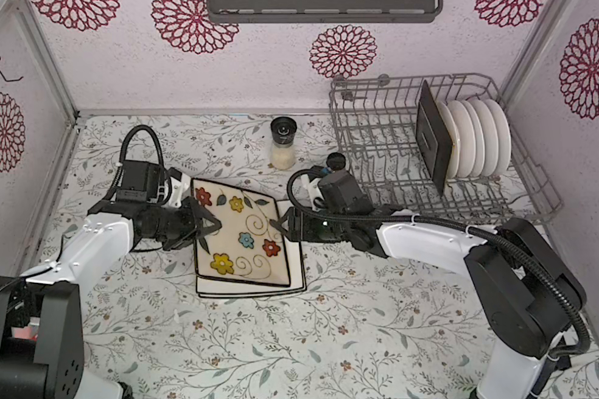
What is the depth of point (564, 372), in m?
0.815
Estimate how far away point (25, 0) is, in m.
1.002
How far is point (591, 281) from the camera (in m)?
0.938
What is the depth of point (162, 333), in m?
0.865
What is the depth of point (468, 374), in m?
0.815
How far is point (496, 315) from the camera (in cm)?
51.2
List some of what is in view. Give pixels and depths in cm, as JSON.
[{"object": "salt grinder black lid", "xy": [284, 129], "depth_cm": 104.2}, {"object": "grey wire dish rack", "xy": [374, 115], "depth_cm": 123.4}]
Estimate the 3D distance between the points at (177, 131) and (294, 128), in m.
0.335
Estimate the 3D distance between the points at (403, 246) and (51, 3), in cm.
91.2
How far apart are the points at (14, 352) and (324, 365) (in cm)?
55.0
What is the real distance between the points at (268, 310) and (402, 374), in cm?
26.8
